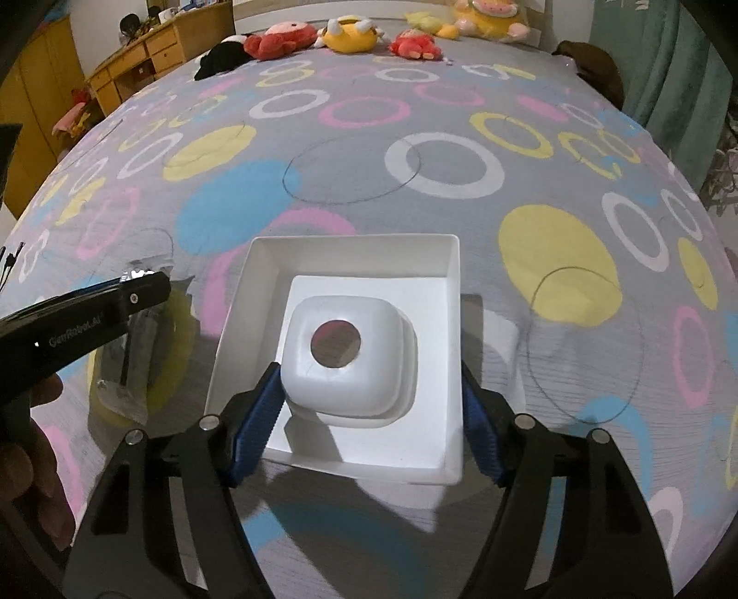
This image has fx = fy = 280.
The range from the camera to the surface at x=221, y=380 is 11 centimeters.
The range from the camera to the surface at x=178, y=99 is 42 centimeters.
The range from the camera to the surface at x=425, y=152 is 23 centimeters.
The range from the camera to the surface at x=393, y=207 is 19 centimeters.
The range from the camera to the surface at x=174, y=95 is 45 centimeters.
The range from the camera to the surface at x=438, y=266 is 13 centimeters.
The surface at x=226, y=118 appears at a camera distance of 29 centimeters.
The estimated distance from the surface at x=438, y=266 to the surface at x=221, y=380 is 11 centimeters.
